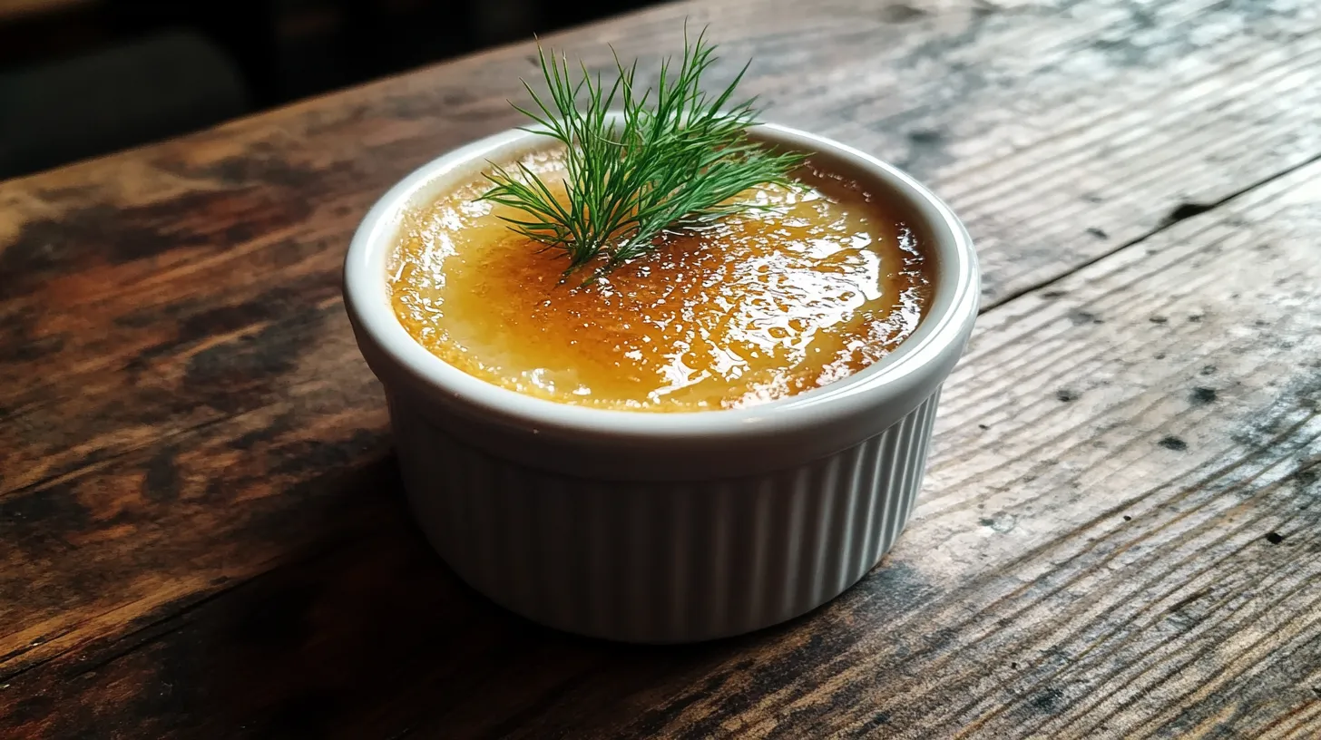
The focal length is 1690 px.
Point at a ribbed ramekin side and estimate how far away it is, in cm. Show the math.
Pixel: (660, 531)
Edge pixels: (427, 531), (903, 528)
Span in pixels = √((903 − 427)² + (531 − 528)²) = 476 px
Physical span ≈ 6.8 cm
Depth = focal length × physical span ÷ span in pixels = 1690 × 6.8 ÷ 476 = 24.1 cm
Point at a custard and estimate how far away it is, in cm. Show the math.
Pixel: (666, 299)
Edge pixels: (393, 303), (927, 291)
Span in pixels = √((927 − 393)² + (303 − 291)²) = 534 px
Physical span ≈ 8.1 cm
Depth = focal length × physical span ÷ span in pixels = 1690 × 8.1 ÷ 534 = 25.6 cm
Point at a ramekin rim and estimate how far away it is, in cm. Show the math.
Pixel: (666, 424)
Edge pixels: (349, 314), (973, 318)
Span in pixels = √((973 − 349)² + (318 − 314)²) = 624 px
Physical span ≈ 8.9 cm
Depth = focal length × physical span ÷ span in pixels = 1690 × 8.9 ÷ 624 = 24.1 cm
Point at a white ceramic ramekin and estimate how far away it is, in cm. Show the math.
Pixel: (662, 473)
Edge pixels: (397, 452), (921, 457)
Span in pixels = √((921 − 397)² + (457 − 452)²) = 524 px
Physical span ≈ 7.4 cm
Depth = focal length × physical span ÷ span in pixels = 1690 × 7.4 ÷ 524 = 23.9 cm
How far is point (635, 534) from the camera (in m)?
0.235
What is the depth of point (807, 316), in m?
0.254
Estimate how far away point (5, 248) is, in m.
0.338
